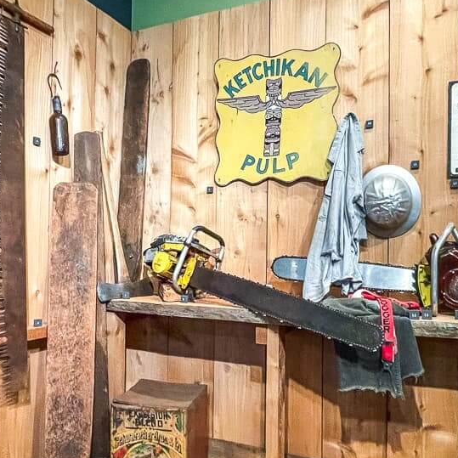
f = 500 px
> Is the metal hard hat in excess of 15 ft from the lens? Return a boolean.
False
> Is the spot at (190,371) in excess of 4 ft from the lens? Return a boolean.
True
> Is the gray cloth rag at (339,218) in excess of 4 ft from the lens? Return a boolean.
True
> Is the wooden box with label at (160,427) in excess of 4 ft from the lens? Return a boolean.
True
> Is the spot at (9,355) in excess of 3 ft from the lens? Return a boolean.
True
